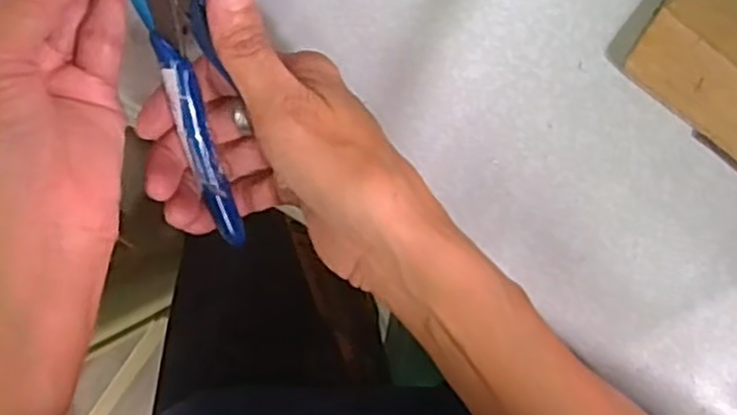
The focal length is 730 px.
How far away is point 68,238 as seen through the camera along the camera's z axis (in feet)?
0.875

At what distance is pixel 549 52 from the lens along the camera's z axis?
13.45 inches

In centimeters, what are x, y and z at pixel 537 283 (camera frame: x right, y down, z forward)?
(8.1, 3.6, 34.1)

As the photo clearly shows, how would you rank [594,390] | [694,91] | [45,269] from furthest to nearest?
1. [694,91]
2. [594,390]
3. [45,269]

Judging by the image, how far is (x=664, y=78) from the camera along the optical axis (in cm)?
33.1

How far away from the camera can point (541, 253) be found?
0.342 metres

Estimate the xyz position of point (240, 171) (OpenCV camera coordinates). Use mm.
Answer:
(-55, -16, 328)

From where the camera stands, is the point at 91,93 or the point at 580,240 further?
the point at 580,240

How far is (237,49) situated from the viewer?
267mm

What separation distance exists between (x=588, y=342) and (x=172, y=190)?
20.1 cm

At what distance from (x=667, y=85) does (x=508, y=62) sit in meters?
0.077

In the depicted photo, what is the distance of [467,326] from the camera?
0.912 ft

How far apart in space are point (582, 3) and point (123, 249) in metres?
0.824

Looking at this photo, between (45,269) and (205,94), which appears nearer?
(45,269)

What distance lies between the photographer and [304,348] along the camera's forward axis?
53.2cm

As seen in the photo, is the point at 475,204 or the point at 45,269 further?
the point at 475,204

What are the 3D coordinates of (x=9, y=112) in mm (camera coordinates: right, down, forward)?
(-116, -32, 252)

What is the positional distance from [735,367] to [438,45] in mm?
215

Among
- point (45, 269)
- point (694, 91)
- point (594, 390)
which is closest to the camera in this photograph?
point (45, 269)

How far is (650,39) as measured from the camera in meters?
0.330

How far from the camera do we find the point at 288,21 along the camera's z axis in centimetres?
34.2

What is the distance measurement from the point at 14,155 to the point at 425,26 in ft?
0.592
